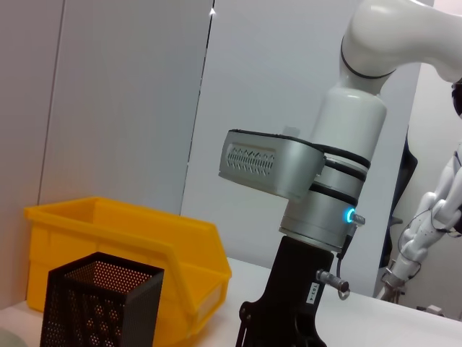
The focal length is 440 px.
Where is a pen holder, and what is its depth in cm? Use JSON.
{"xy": [102, 304], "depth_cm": 34.4}
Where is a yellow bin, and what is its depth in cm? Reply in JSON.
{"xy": [123, 239], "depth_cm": 46.3}
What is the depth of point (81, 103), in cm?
56.6
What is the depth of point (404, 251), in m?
1.920
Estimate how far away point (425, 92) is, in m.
2.532
